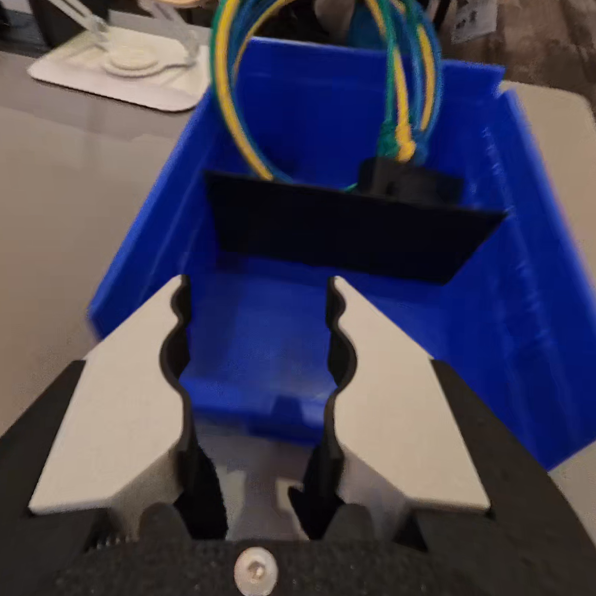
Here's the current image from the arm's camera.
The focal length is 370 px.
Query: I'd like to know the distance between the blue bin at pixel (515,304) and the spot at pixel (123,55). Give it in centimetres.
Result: Approximately 52.4cm.
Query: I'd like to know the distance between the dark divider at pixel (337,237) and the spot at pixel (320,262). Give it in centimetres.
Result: Approximately 3.1cm.
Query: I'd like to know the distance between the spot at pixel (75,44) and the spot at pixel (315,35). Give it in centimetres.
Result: Approximately 178.2cm.
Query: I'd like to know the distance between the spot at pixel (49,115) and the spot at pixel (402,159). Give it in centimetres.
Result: Approximately 38.2cm.
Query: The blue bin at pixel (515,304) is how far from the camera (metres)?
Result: Maybe 0.221m.
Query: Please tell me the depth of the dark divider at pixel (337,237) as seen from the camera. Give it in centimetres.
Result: Estimated at 27.6cm.
